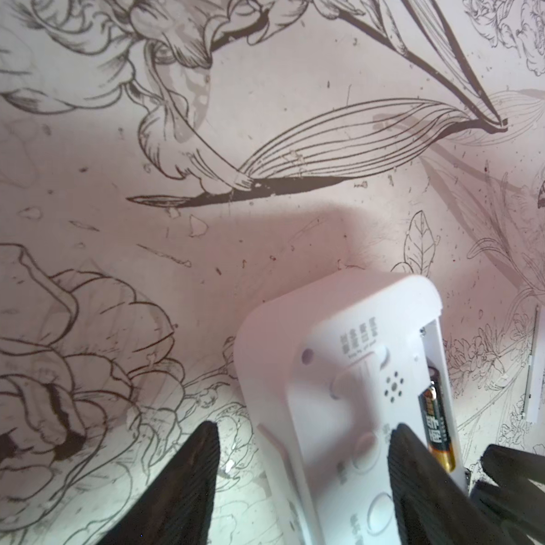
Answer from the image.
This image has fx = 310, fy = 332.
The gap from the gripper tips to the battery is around six centimetres.
